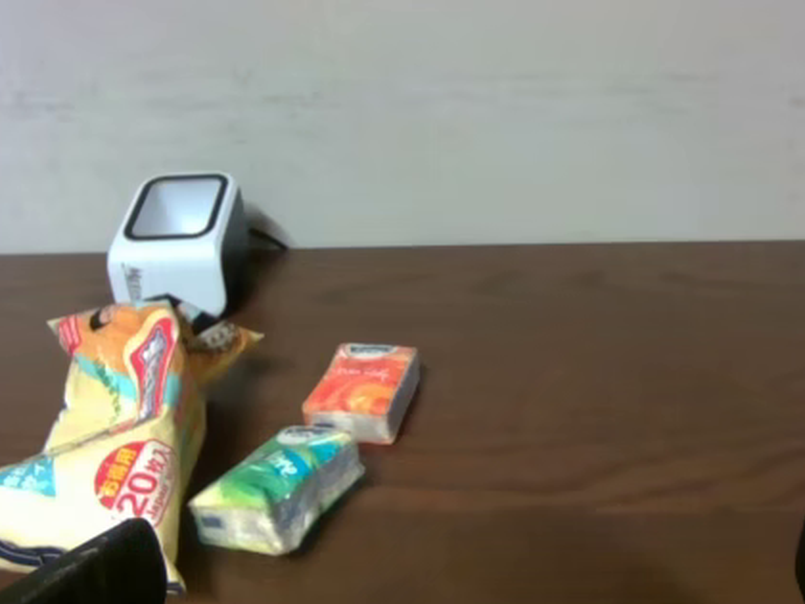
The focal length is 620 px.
Does the snack bag at (6, 518) appear on the left or right relative to the tool tip? Tell me briefly. -> I'd say left.
would 9 centimeters of forward travel leave the gripper short of the snack bag at (6, 518) -> yes
